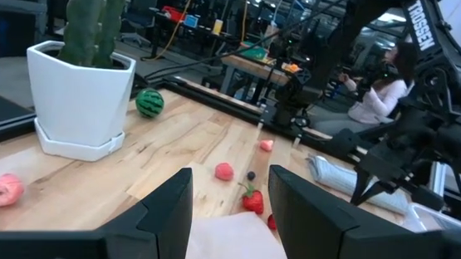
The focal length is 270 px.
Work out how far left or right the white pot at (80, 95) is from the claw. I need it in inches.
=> left 6.7 in
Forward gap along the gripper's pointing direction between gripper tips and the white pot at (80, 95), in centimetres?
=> roughly 24.0 cm
